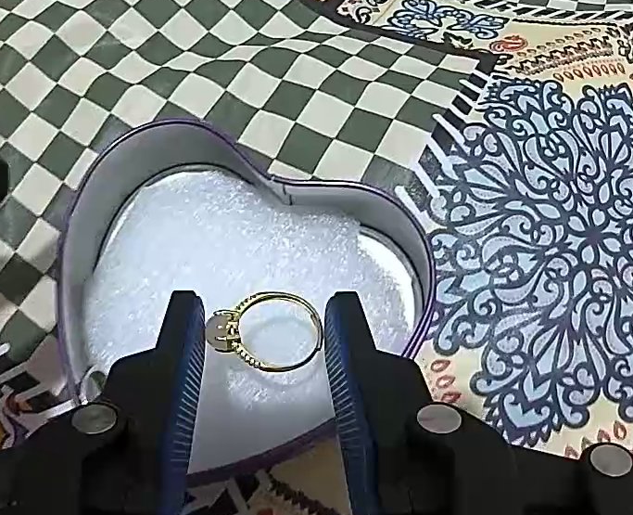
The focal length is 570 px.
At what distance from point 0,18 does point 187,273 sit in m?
0.144

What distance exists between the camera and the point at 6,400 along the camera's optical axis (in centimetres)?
16.1

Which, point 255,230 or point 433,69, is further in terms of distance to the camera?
point 433,69

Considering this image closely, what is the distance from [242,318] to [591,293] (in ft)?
0.345

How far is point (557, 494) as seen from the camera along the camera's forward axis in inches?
2.90

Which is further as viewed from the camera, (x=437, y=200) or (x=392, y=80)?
(x=392, y=80)

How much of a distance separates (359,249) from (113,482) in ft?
0.321

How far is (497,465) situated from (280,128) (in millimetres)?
142

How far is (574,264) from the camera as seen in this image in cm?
16.7

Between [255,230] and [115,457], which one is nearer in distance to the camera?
[115,457]

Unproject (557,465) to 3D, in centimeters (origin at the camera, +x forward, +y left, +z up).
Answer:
(7.8, -3.7, -3.3)

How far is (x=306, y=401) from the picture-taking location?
139 millimetres

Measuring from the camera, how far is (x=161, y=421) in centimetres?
8.4

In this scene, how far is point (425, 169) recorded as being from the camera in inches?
7.09

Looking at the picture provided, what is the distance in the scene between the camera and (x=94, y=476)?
73mm

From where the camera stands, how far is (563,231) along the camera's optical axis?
0.561 feet

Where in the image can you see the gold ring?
[272, 331]

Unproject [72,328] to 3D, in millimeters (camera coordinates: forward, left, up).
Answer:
(141, 63, -20)

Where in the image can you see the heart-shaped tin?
[126, 165]
